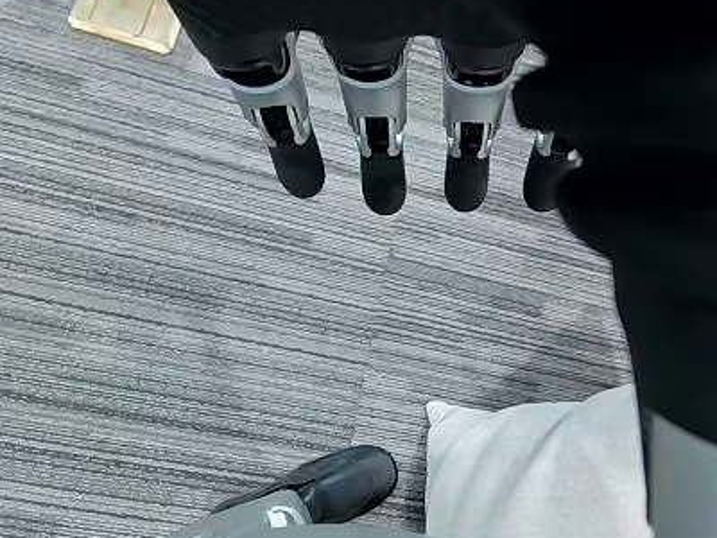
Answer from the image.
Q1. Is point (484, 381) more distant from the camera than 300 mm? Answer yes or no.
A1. yes

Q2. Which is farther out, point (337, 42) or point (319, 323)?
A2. point (319, 323)

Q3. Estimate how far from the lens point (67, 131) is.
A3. 618 mm

